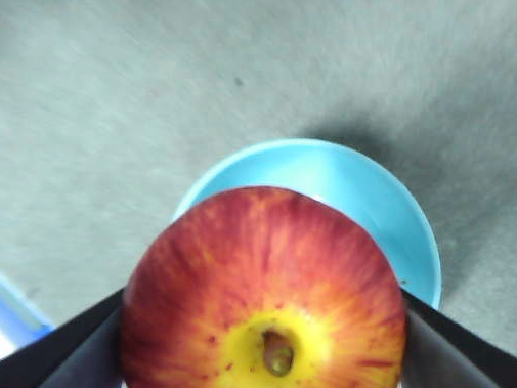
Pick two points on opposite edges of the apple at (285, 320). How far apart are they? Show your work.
True size ~ 6.4 cm
Opposite edges: (121, 320), (404, 320)
Size in pixels = 404 - 121 = 283 px
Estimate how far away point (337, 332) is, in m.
0.10
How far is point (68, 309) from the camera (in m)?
0.28
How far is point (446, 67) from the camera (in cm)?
24.0
